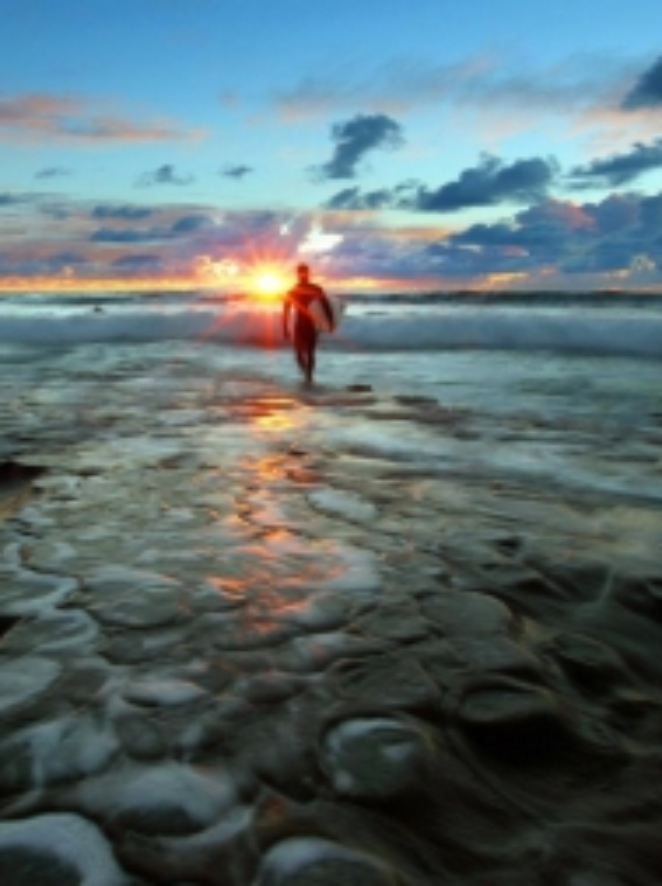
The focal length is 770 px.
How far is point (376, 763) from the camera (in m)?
1.991
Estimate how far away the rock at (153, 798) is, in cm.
182.5
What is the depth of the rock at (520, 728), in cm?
213.5
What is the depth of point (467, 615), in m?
2.801
